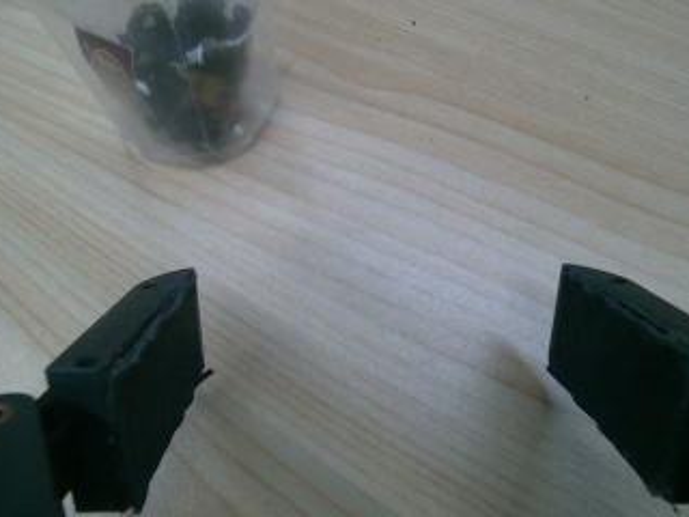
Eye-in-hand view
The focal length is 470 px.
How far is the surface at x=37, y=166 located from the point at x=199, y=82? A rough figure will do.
Around 2 in.
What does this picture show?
A robot gripper's two dark jaws are open over a pale wood-grain surface, with a translucent container holding dark items standing near the top left.
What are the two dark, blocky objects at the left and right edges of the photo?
The gripper's jaws
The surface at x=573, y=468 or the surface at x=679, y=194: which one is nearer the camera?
The surface at x=573, y=468.
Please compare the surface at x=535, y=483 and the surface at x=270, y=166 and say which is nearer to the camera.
The surface at x=535, y=483.
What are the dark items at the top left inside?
A translucent container
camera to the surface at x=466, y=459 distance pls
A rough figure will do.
Around 4 in.
